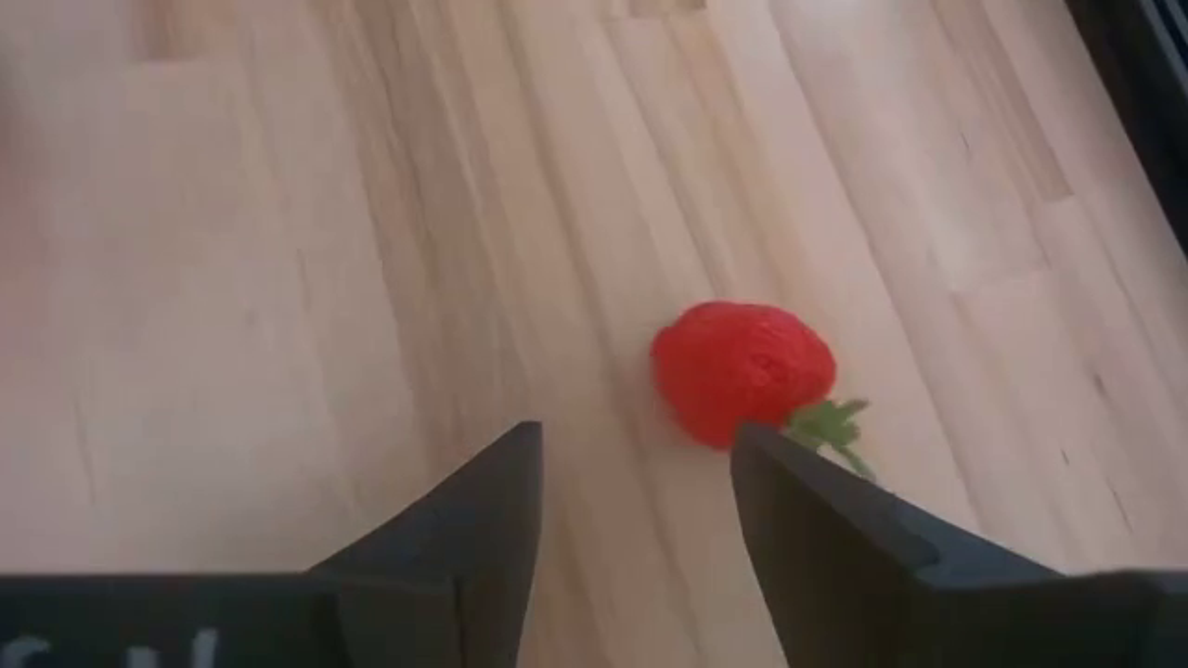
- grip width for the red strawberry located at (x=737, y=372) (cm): 4
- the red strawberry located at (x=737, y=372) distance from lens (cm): 14
